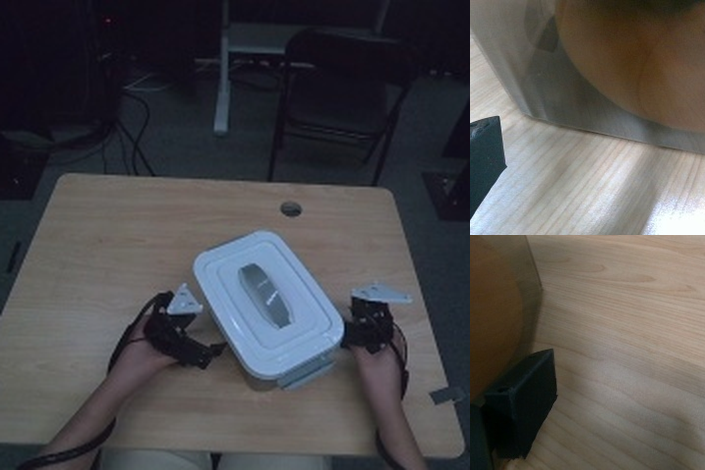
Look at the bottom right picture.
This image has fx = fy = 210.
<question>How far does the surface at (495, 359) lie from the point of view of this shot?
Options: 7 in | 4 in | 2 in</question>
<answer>7 in</answer>
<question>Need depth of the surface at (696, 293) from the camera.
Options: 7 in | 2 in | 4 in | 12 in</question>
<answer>7 in</answer>
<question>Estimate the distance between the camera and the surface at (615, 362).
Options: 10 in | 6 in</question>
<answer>6 in</answer>
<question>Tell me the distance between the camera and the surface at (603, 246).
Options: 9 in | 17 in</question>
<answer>9 in</answer>
